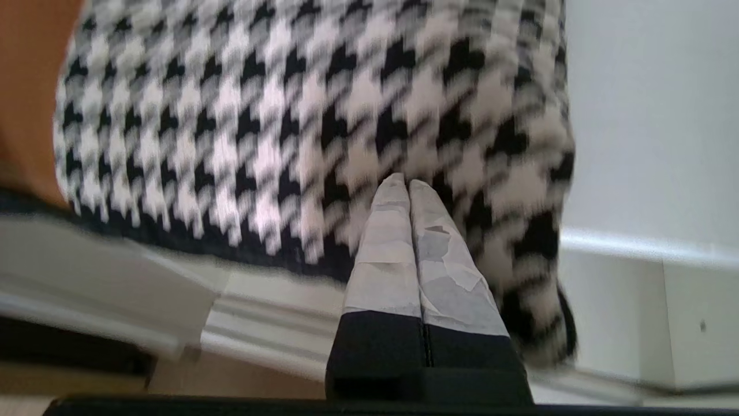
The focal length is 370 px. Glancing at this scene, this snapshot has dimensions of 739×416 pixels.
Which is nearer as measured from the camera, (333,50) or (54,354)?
(333,50)

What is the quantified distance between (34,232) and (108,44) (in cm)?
35.8

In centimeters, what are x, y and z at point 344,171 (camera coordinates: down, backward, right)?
(-1.6, -16.0, -1.1)

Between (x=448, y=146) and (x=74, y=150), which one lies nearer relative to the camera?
(x=448, y=146)

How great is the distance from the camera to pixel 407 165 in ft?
0.495

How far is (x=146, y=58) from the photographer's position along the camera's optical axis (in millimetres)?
198

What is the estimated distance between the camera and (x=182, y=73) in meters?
0.191

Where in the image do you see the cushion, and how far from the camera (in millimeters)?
[288,116], 171 millimeters

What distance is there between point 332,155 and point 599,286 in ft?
1.920

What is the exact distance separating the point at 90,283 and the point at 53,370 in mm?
200

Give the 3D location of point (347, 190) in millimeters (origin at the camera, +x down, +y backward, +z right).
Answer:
(-8, -159, -9)

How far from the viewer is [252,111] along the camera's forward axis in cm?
17.8

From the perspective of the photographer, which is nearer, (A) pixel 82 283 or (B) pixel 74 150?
(B) pixel 74 150

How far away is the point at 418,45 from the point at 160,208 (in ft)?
0.499

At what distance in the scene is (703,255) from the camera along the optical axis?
0.168 meters

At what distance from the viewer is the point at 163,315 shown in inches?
24.45

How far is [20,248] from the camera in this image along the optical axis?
0.425 meters

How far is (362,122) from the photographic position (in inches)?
6.21
